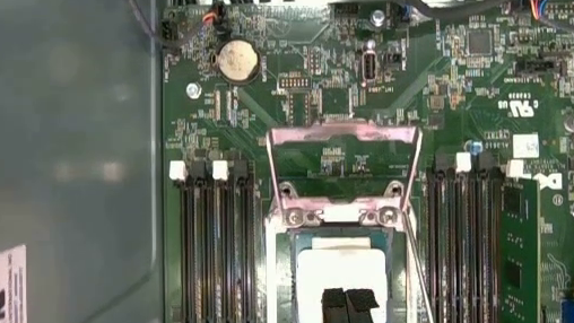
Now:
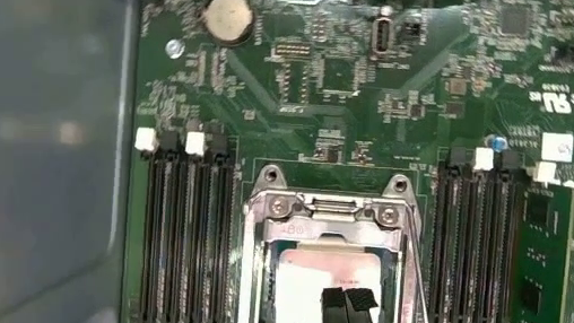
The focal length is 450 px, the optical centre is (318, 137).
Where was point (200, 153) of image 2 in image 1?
[224, 177]
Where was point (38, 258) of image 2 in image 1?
[104, 276]
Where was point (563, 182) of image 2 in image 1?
[533, 175]
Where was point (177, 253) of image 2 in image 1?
[210, 265]
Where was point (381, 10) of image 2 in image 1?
[366, 44]
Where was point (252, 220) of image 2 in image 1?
[272, 231]
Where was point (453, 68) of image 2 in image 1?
[432, 87]
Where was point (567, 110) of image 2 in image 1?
[531, 113]
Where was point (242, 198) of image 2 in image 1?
[262, 213]
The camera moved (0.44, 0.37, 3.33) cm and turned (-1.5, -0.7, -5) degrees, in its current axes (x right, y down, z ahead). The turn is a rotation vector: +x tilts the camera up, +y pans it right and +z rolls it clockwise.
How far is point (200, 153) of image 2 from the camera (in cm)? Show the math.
Same point in image 1: (224, 177)
Lens distortion: small
Corrected for the turn = (224, 177) rotated by (1.5, 0.7, 5) degrees = (227, 157)
Disparity in x = 227 - 200 = 27 px
Pixels from centre = 227 - 318 = -91 px
Depth = (focal length * move right - pixels from centre * move ahead) / disparity = (450 * 0.44 - (-91) * 3.33) / 27 = (198 - (-303.03)) / 27 = 501.03 / 27 = 18.6 cm
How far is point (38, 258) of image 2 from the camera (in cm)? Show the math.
Same point in image 1: (104, 276)
Lens distortion: small
Corrected for the turn = (104, 276) rotated by (1.5, 0.7, 5) degrees = (102, 244)
Disparity in x = 102 - 38 = 64 px
Pixels from centre = 102 - 318 = -216 px
Depth = (focal length * move right - pixels from centre * move ahead) / disparity = (450 * 0.44 - (-216) * 3.33) / 64 = (198 - (-719.28)) / 64 = 917.28 / 64 = 14.3 cm
